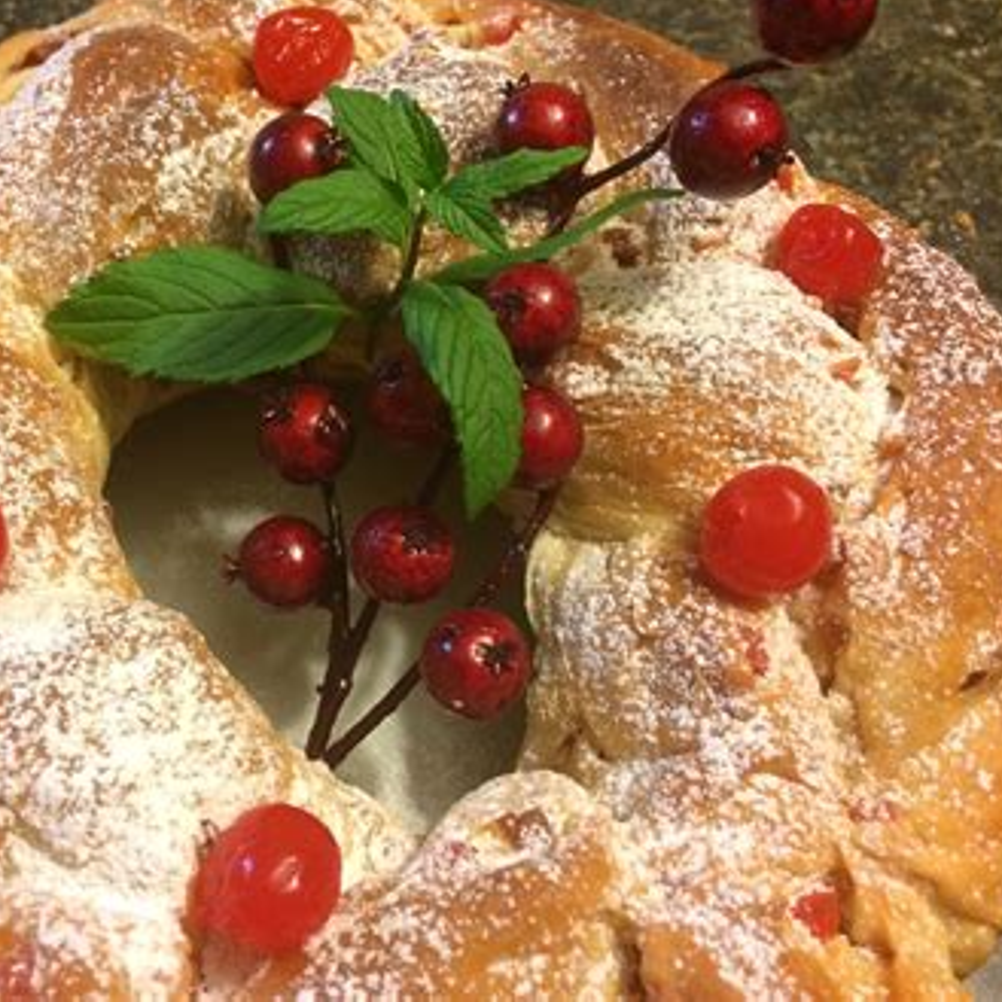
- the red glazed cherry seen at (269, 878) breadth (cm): 2.0
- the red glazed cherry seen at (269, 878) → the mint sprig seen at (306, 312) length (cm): 8.9
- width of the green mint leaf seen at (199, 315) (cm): 2.0
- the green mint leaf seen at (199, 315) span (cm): 4.4
